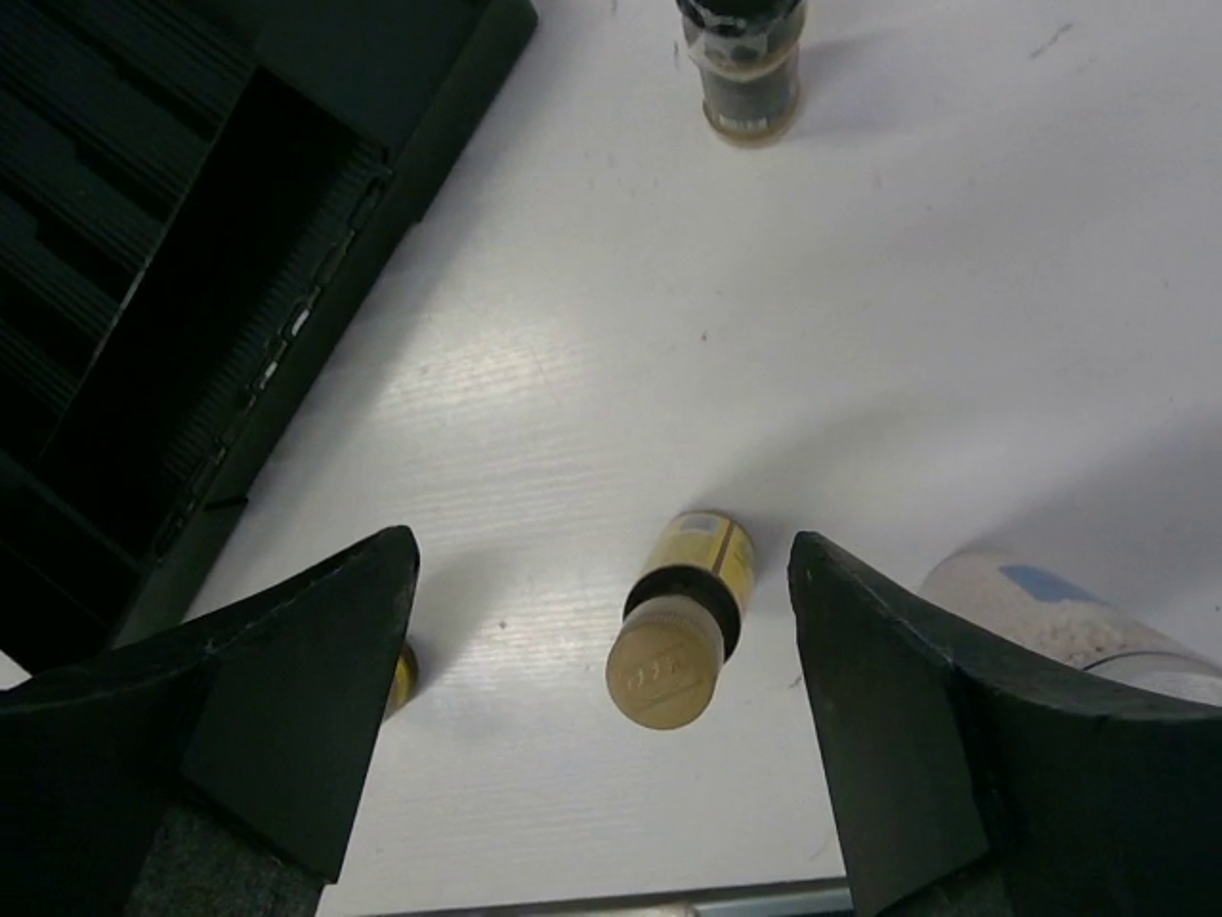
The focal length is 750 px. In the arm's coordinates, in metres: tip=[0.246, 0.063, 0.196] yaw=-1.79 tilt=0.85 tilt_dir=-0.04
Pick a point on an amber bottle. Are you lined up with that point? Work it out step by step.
Amber bottle: at (671, 631)
Where the gripper would land, going straight down: (706, 477)
Gap right in the picture: about 0.007 m, ignoring height (the point only appears left of the landing spot because of the viewpoint)
Gap up in the picture: about -0.028 m
Picture right, in the arm's axes = (cos(yaw), sin(yaw)) = (cos(-1.79), sin(-1.79)) = (-0.217, -0.976)
Picture up, in the arm's axes = (-sin(yaw), cos(yaw)) = (0.976, -0.217)
Move = gap right * picture right + gap up * picture up = 0.007 * (-0.217, -0.976) + (-0.028) * (0.976, -0.217) = (-0.029, -0.001) m
Target = tip + move = (0.246, 0.063) + (-0.029, -0.001) = (0.217, 0.062) m
Distance to move = sqrt((-0.029)^2 + (-0.001)^2) = 0.029 m
Lined up (within 0.02 m)? 0.029 >= 0.02, so no
